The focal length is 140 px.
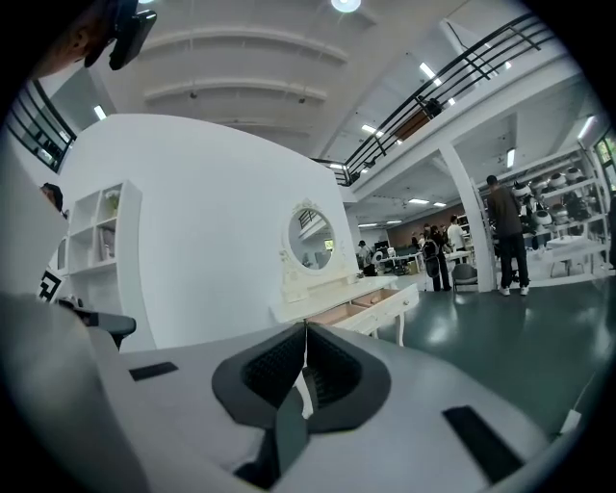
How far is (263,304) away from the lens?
110.4 cm

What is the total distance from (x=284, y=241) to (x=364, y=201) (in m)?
3.65

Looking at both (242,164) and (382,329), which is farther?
(382,329)

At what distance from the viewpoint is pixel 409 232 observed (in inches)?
237.65

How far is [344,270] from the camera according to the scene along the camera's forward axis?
1.40 metres

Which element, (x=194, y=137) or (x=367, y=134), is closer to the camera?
(x=194, y=137)

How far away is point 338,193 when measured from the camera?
1.61 meters

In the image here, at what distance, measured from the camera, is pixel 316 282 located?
1.21m

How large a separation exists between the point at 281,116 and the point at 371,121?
10.397 feet

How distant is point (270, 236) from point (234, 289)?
0.53m

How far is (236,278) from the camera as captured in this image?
1.06 meters

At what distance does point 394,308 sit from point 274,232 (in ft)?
3.47

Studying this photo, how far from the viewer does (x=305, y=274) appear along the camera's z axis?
1245 millimetres

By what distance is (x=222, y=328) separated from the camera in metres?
0.94

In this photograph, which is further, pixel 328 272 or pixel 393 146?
pixel 393 146

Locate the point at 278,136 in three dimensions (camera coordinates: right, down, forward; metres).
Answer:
(-1.128, -4.251, 4.621)

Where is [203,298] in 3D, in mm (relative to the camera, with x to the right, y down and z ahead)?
(-797, 382, 930)
